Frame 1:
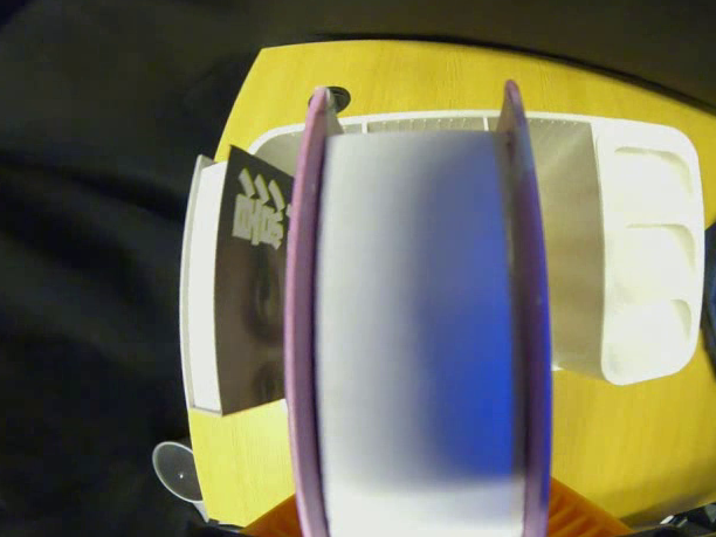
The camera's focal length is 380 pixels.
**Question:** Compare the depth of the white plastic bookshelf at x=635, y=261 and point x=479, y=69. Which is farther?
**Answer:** That's point x=479, y=69.

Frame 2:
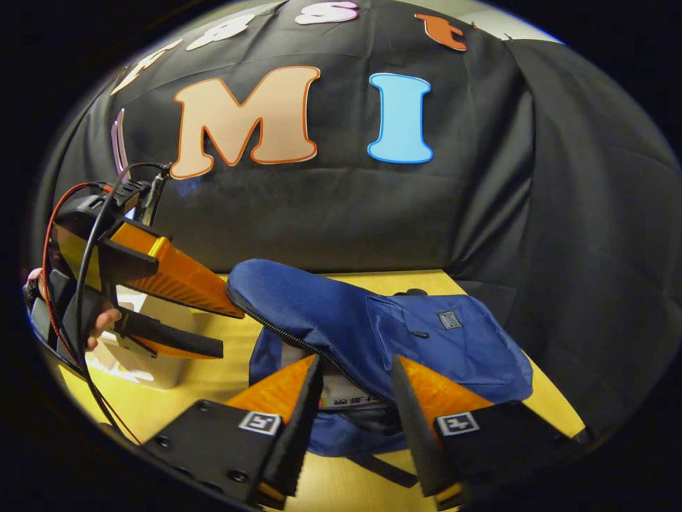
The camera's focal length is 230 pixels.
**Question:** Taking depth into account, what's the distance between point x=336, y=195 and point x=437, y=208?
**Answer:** They're about 270 mm apart.

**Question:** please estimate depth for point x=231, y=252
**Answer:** Looks like 572 mm.

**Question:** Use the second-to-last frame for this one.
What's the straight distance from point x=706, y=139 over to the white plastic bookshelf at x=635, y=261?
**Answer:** Approximately 395 mm.

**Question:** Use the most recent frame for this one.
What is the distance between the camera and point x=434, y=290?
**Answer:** Depth: 557 mm.

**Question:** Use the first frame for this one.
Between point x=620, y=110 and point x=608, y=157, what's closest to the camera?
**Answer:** The nearer one is point x=608, y=157.

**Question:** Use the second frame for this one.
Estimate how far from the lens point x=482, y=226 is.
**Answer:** Around 589 mm.

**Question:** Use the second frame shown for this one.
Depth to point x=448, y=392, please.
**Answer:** 83 mm or so.

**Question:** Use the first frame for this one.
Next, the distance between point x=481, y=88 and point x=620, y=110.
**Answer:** ~203 mm

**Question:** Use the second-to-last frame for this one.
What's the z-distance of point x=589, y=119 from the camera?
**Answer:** Its depth is about 224 mm.

